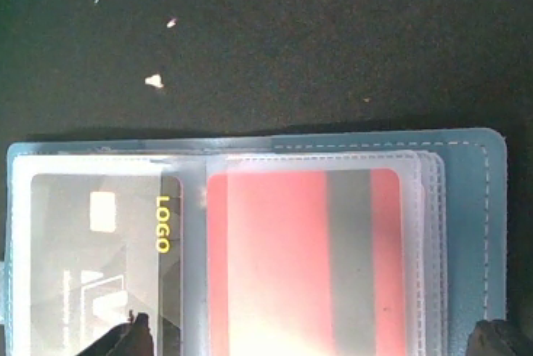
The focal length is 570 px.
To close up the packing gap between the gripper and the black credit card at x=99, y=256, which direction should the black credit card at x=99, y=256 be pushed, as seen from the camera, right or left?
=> right
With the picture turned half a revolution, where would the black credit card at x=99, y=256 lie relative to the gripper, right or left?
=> right
